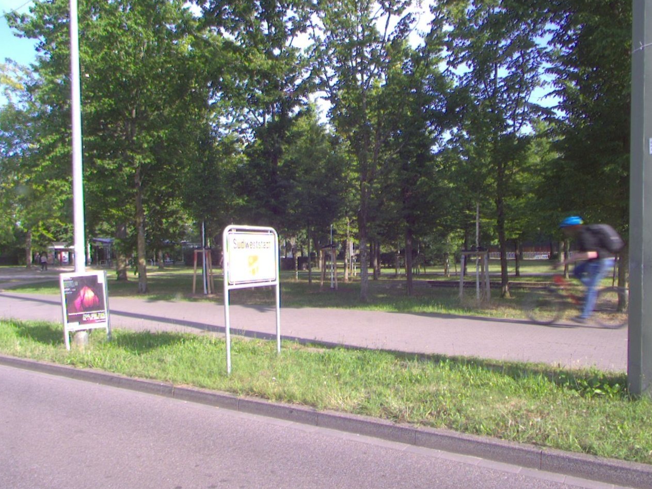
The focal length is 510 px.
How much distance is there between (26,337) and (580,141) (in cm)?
1066

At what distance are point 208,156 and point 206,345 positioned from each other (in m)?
10.1

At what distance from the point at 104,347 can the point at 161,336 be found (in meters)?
0.90

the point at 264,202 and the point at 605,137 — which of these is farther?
the point at 264,202

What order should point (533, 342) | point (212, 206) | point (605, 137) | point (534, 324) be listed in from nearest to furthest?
point (533, 342)
point (534, 324)
point (605, 137)
point (212, 206)

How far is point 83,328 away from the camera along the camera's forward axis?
8.25 m

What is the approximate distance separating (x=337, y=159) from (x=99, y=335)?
6370 mm

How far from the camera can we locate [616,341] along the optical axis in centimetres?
722

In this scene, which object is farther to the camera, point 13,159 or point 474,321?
point 13,159

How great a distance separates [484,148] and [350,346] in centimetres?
606

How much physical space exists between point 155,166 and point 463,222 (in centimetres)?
1570

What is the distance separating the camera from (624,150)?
415 inches

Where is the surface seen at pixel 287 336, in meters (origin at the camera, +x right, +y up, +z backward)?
(-0.64, -1.47, -8.37)

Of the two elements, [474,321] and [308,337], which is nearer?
[308,337]

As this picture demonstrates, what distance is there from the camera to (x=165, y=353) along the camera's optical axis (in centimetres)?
732

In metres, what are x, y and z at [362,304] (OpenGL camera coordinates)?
(0.90, -1.42, -12.34)

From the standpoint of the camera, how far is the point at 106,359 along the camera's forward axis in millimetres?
7140

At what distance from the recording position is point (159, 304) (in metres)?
13.5

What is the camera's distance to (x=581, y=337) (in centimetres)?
758

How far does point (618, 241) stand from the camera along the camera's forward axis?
25.8ft

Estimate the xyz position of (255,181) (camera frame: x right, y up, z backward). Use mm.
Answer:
(-2005, 1702, -14452)

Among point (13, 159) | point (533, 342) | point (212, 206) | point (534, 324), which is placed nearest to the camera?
point (533, 342)

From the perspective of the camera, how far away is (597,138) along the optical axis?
9538 mm
